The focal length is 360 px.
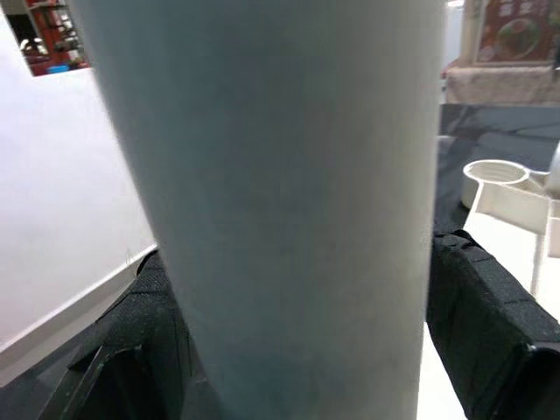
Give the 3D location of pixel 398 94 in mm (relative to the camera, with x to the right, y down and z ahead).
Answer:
(13, -13, 40)

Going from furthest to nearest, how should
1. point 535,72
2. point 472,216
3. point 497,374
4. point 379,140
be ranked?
point 535,72 > point 472,216 > point 497,374 > point 379,140

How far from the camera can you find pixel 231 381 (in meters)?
0.061

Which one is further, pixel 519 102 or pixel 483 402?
pixel 519 102

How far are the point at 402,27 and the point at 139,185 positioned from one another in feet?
0.135

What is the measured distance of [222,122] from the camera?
0.130ft

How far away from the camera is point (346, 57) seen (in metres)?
0.037

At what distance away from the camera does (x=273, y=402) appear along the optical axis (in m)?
0.061

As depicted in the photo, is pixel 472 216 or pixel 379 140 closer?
pixel 379 140

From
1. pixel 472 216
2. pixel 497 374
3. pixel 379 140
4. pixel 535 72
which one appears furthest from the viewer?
pixel 535 72

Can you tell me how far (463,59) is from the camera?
3.416 ft

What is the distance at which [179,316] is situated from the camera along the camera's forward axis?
0.070 m

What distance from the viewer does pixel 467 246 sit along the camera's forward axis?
77mm

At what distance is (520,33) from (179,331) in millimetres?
1186

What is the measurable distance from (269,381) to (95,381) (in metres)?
0.027

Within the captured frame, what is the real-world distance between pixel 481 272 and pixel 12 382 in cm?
33.8

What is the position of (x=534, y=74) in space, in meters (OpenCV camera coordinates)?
(0.666, -0.350, 0.932)

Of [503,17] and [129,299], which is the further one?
[503,17]

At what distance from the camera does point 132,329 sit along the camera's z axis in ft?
0.202

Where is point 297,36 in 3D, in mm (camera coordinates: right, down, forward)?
(2, -17, 36)

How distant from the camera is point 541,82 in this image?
3.049 feet

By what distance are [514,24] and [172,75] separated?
119.1 cm
